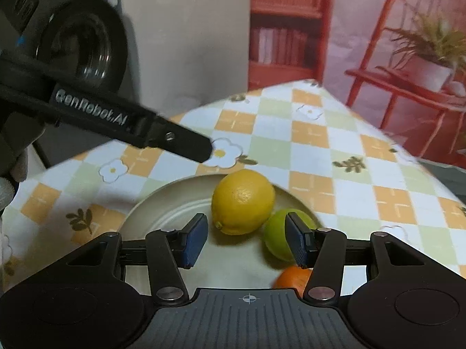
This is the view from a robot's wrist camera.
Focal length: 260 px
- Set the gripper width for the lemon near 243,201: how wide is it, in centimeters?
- 5.4 cm
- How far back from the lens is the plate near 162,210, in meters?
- 0.242 m
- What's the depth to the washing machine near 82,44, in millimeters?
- 853 mm
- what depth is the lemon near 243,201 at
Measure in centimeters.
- 21.2 cm
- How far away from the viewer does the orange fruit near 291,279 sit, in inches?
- 7.2 in
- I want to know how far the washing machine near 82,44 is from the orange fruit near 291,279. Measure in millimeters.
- 1146 mm
